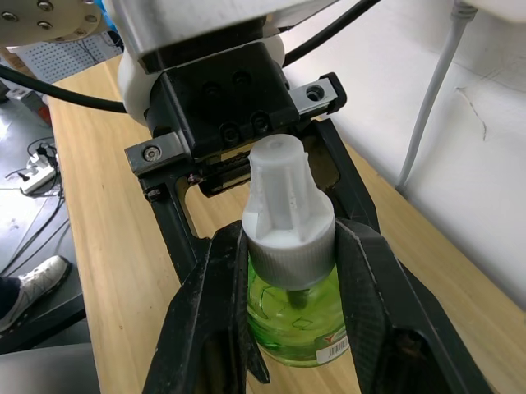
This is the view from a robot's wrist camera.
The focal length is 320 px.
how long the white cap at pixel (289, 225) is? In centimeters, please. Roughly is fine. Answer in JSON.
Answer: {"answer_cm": 4}
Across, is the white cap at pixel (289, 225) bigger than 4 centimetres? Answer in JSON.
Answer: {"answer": false}
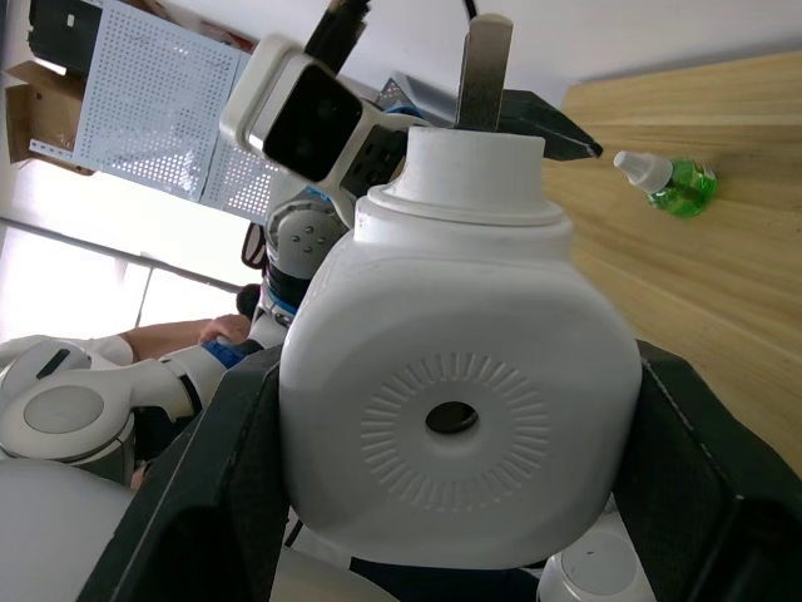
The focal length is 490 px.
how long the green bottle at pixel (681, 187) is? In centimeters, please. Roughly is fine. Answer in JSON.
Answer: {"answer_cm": 8}
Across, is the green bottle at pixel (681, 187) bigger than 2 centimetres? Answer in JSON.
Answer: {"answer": true}
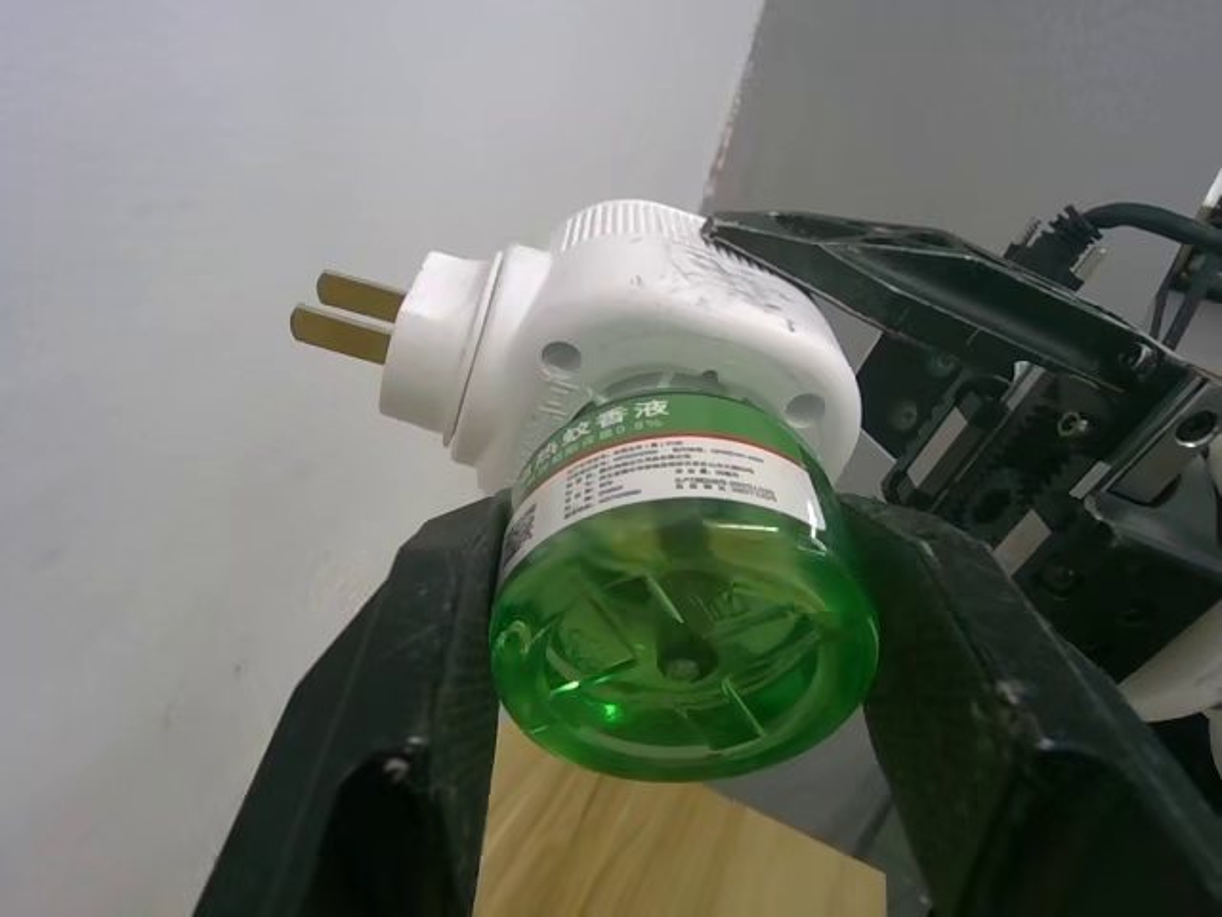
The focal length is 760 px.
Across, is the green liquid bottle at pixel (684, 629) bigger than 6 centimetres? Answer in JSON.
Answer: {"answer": false}
